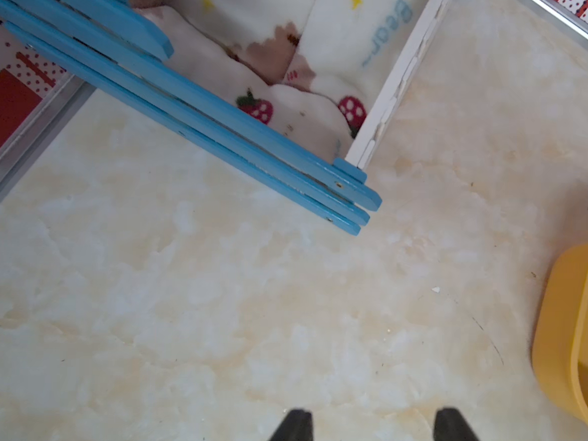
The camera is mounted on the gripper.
How far does the camera sit from the spot at [304, 89]? about 28.3 cm
What's the camera's distance to the spot at [254, 266]? about 28.5 cm
How far from the camera would you say the spot at [181, 320] is? about 27.8 cm
Would you say the spot at [107, 69] lies more than 60 cm from where the camera is? no
Is the spot at [187, 214] less than 20 cm away from where the picture was taken? no
Quick one: depth of the spot at [230, 349]? about 27.3 cm
What distance separates the spot at [394, 420] from the camera? about 25.6 cm
